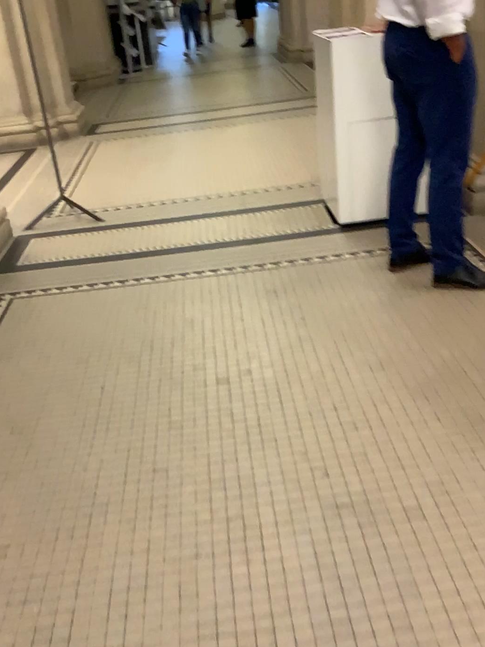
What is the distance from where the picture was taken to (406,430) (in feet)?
7.92

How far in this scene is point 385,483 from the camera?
7.16ft

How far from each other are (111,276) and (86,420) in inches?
55.9

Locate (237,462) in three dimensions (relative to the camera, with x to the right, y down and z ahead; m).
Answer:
(-0.02, 0.43, 2.35)

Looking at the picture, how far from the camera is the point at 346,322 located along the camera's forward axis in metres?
3.17

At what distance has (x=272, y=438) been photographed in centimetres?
246

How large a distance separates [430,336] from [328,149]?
1.60m

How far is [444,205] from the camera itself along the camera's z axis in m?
3.18

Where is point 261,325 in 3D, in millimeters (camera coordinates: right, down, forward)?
(84, 9, 3236)

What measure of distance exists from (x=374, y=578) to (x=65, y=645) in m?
0.76

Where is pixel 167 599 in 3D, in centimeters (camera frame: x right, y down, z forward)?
(-19, 68, 185)

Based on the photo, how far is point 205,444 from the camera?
2455 mm

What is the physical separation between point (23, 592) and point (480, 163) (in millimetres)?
3165

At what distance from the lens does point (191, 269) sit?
393cm

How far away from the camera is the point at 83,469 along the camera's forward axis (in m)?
2.38

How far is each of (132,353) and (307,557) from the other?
140 centimetres

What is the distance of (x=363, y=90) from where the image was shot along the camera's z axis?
3892 millimetres

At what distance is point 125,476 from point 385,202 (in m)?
2.31
